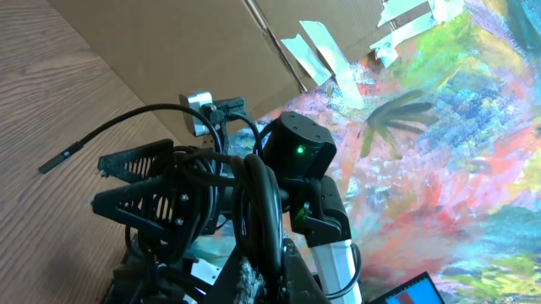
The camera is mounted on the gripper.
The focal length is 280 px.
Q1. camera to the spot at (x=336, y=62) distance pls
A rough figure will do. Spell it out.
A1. thirty-one inches

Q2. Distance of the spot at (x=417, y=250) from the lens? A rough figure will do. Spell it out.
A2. fifty inches

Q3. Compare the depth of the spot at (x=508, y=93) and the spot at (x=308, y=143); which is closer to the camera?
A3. the spot at (x=308, y=143)

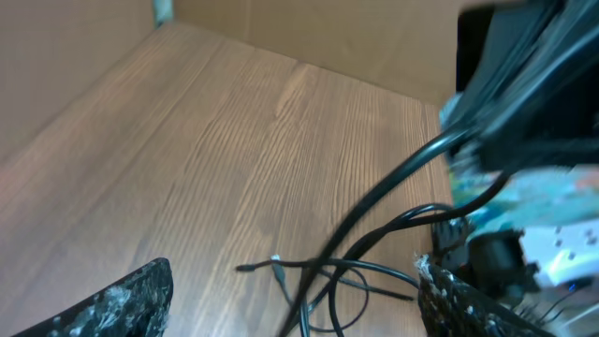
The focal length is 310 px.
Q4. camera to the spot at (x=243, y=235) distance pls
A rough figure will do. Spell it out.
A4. twenty inches

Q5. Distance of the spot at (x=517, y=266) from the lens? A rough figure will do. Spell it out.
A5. fifteen inches

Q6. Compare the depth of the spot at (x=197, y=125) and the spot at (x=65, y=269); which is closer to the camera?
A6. the spot at (x=65, y=269)

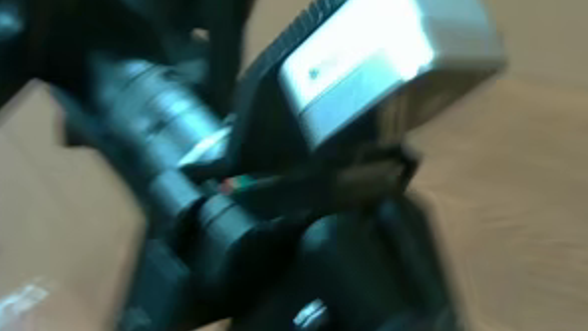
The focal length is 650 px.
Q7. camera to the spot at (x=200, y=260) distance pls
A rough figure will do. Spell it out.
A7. seven inches

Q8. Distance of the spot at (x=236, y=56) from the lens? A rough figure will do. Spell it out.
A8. nine inches

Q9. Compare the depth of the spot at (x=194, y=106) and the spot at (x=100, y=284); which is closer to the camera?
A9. the spot at (x=194, y=106)

